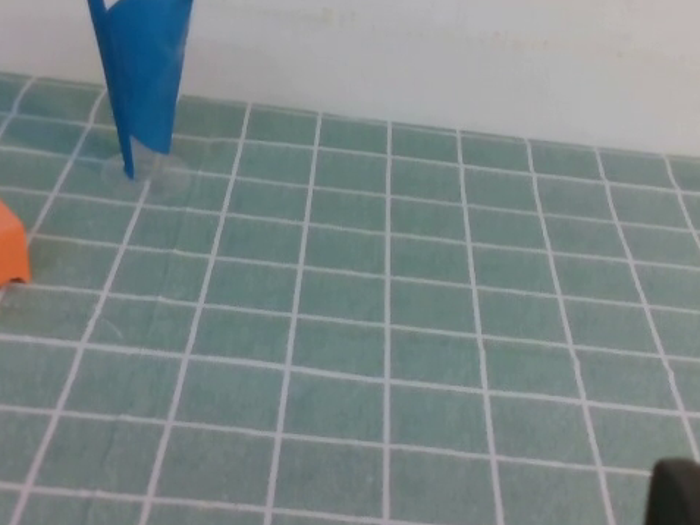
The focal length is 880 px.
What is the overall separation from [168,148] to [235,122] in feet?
0.246

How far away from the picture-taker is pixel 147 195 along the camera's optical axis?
49.7cm

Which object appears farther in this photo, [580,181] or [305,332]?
[580,181]

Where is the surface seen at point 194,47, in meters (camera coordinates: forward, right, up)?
(0.567, -0.099, 0.137)

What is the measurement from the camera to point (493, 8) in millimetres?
548

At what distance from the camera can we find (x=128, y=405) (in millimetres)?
380

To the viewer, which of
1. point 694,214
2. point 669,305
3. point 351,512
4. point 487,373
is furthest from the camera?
point 694,214

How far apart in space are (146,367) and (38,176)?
0.518ft

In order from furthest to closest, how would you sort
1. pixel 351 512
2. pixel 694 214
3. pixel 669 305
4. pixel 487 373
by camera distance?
pixel 694 214 > pixel 669 305 > pixel 487 373 > pixel 351 512

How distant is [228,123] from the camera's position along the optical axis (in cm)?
56.4

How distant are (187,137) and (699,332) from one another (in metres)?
0.317

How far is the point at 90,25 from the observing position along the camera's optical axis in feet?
1.830

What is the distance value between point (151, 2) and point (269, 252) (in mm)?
138

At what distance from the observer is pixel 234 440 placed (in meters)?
0.376

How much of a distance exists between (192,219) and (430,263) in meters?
0.133

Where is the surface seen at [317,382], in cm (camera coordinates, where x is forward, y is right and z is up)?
(40.8, -1.5, -5.5)

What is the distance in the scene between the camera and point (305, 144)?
22.00 inches

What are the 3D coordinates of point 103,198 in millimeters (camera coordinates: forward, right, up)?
(489, -135, 35)

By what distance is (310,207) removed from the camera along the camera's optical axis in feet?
1.670

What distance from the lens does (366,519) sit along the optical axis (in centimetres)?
35.5

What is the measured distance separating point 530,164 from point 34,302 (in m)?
0.320

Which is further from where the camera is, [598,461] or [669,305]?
[669,305]

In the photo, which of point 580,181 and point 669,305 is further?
point 580,181
